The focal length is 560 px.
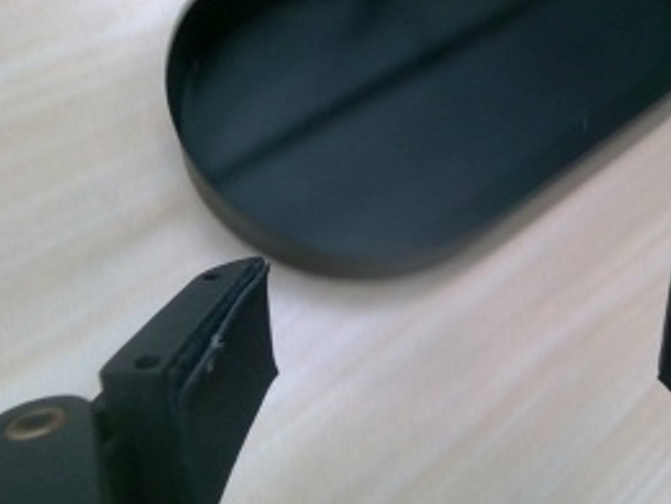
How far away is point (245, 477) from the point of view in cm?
19.7

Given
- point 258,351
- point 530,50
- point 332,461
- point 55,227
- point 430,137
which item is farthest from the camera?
point 530,50

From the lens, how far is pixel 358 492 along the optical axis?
19.7 cm

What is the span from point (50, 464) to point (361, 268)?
15.4cm

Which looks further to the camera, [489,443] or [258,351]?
[489,443]

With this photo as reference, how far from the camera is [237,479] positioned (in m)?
0.20

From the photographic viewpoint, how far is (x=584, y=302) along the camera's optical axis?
0.755ft

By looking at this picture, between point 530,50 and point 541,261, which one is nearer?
point 541,261

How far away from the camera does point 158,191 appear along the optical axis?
0.23 meters

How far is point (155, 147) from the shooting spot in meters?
0.24

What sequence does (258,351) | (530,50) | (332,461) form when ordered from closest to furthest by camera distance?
(258,351)
(332,461)
(530,50)

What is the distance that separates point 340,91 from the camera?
0.26 meters

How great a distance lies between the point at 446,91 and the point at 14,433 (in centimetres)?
23.5

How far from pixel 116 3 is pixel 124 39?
0.066 ft

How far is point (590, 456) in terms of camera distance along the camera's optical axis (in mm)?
207

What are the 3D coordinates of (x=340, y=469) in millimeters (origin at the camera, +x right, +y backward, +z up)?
(2, -199, -77)

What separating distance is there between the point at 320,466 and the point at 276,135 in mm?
135

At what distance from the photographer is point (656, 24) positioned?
11.56 inches

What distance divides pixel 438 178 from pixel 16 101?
0.17 meters

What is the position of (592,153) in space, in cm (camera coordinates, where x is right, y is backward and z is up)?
(12.0, -24.7, 4.6)

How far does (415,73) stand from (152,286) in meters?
0.15

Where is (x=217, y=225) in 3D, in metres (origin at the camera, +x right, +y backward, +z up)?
(-0.045, -0.228, 0.011)

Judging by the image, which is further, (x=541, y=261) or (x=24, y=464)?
(x=541, y=261)
